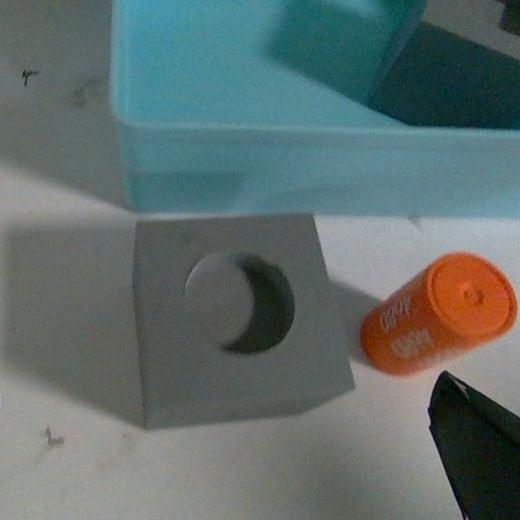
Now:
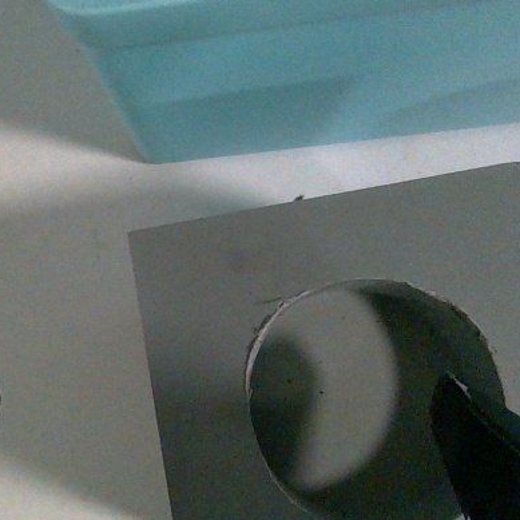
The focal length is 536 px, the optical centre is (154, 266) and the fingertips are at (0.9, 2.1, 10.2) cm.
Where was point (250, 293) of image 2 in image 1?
[190, 252]
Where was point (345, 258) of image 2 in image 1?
[234, 242]
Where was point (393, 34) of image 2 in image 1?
[268, 155]
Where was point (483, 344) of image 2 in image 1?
[287, 282]
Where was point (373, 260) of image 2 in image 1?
[245, 245]
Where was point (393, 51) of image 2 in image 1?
[267, 163]
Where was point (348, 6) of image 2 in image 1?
[247, 139]
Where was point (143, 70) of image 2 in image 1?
[146, 154]
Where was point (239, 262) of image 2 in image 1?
[187, 239]
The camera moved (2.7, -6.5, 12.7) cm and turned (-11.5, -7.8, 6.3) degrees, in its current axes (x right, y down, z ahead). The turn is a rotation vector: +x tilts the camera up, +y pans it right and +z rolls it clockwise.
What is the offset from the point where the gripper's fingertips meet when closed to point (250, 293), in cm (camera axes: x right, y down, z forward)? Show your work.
In image 1: (190, 252)
Lens distortion: small
With the camera's turn undone = (190, 252) rotated by (11.5, 7.8, -6.3) degrees = (259, 133)
Disparity in y = 133 − 293 = -160 px
Pixels from centre = 133 − 266 = -133 px
Depth = (focal length × move down − pixels from centre × move ahead) ÷ disparity = (536 × (-6.5) − (-133) × 12.7) ÷ (-160) = (-3484 − (-1689.1)) ÷ (-160) = -1794.9 ÷ (-160) = 11.2 cm
Right of the camera = (x − centre x) × depth ÷ focal length = (250 − 154) × 11.2 ÷ 536 = 2.0 cm
Down from the camera = (y − centre y) × depth ÷ focal length = (293 − 266) × 11.2 ÷ 536 = 0.6 cm
From the fingertips = (right, down, depth) − fingertips = (2.0, 0.6, 11.2) − (0.9, 2.1, 10.2) = (1.1, -1.5, 1.0) cm
Between the fingers? no
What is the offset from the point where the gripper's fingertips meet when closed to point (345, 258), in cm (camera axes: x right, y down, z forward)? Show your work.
In image 1: (234, 242)
Lens distortion: small
With the camera's turn undone = (234, 242) rotated by (11.5, 7.8, -6.3) degrees = (305, 116)
Disparity in y = 116 − 258 = -142 px
Pixels from centre = 116 − 266 = -150 px
Depth = (focal length × move down − pixels from centre × move ahead) ÷ disparity = (536 × (-6.5) − (-150) × 12.7) ÷ (-142) = (-3484 − (-1905)) ÷ (-142) = -1579 ÷ (-142) = 11.1 cm
Right of the camera = (x − centre x) × depth ÷ focal length = (345 − 154) × 11.1 ÷ 536 = 4.0 cm
Down from the camera = (y − centre y) × depth ÷ focal length = (258 − 266) × 11.1 ÷ 536 = -0.2 cm
From the fingertips = (right, down, depth) − fingertips = (4.0, -0.2, 11.1) − (0.9, 2.1, 10.2) = (3.1, -2.3, 0.9) cm
Between the fingers? no
